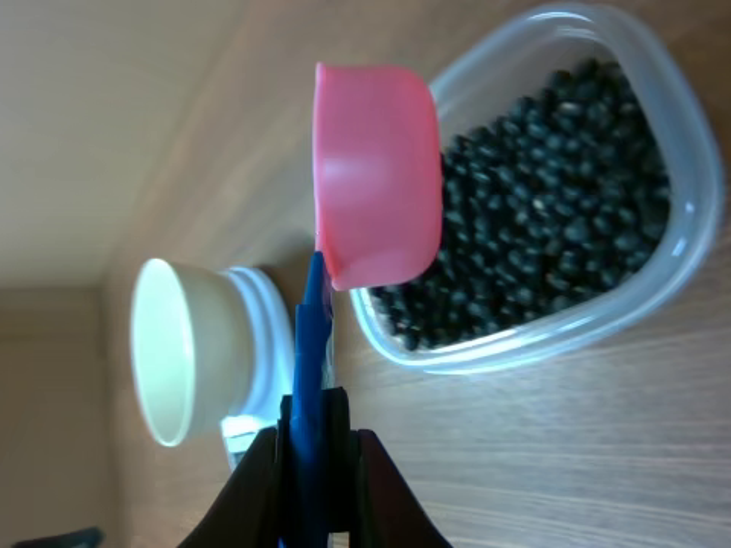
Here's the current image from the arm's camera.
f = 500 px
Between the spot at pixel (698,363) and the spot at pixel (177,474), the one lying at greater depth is the spot at pixel (177,474).
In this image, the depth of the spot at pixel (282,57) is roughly 45 centimeters.
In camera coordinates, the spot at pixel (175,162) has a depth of 68 centimeters.
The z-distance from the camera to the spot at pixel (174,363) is 50 centimeters.
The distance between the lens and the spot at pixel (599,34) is 17 centimeters.
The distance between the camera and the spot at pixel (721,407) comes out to 21 centimeters.
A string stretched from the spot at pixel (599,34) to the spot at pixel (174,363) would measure 46 centimeters.
